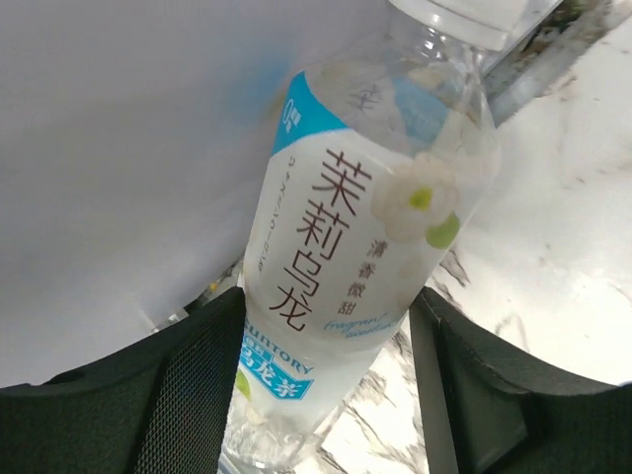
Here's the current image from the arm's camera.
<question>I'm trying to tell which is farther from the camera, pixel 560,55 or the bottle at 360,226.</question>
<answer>pixel 560,55</answer>
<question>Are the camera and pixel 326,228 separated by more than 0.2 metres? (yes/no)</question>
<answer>No</answer>
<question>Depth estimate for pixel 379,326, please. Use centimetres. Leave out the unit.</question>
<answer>13.3</answer>
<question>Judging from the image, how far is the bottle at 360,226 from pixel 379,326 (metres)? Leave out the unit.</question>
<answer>0.041</answer>
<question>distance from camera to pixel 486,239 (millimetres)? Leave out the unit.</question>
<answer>161</answer>
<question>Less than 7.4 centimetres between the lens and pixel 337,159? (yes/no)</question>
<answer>No</answer>
